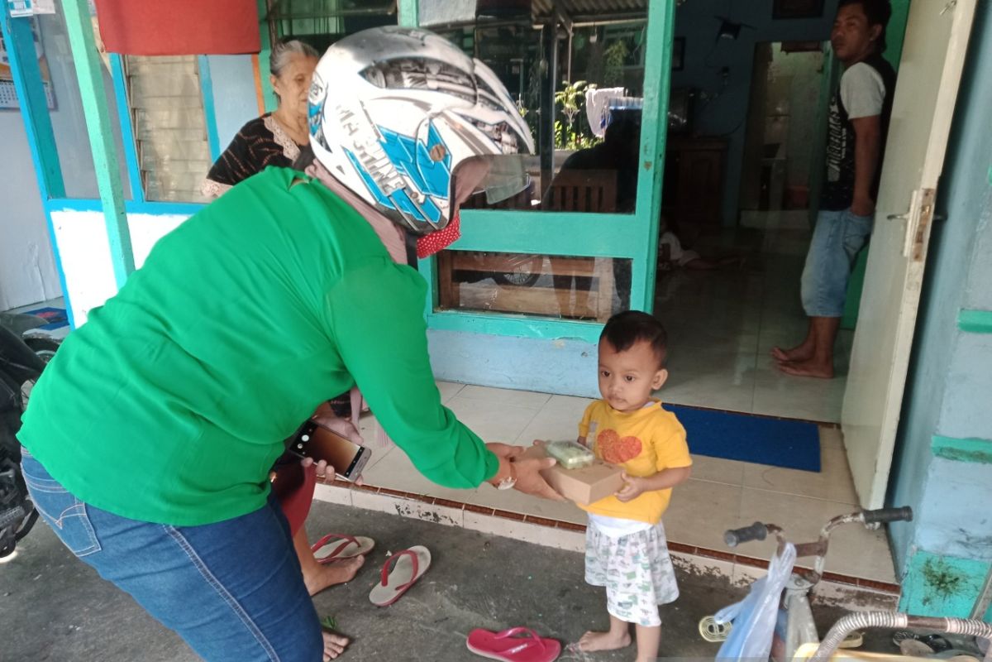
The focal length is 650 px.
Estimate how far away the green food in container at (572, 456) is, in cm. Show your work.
Endpoints: (547, 454), (594, 455)
Actual span ≈ 12.1 cm
Apparent span = √((594 - 547)² + (455 - 454)²) = 47 px
Distance from the camera = focal length × actual span / apparent span = 650 × 12.1 / 47 = 167.3 cm
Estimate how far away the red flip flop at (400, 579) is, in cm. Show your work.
Endpoints: (371, 602), (426, 547)
Actual span ≈ 29.5 cm
Apparent span = √((426 - 371)² + (602 - 547)²) = 78 px
Distance from the camera = focal length × actual span / apparent span = 650 × 29.5 / 78 = 245.8 cm
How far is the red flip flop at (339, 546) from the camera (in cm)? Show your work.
Endpoints: (312, 552), (373, 539)
Actual span ≈ 24.9 cm
Apparent span = √((373 - 312)² + (552 - 539)²) = 62 px
Distance from the camera = focal length × actual span / apparent span = 650 × 24.9 / 62 = 261.0 cm
